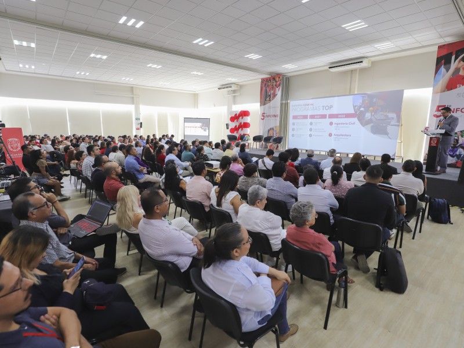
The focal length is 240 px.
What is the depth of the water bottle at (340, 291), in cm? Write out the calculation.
Edges: (341, 279), (340, 308)
Physical size ≈ 27.4 cm
Size in the image = √((341 − 340)² + (308 − 279)²) = 29 px
Distance from the camera = focal length × physical size ÷ size in the image = 240 × 27.4 ÷ 29 = 226.8 cm
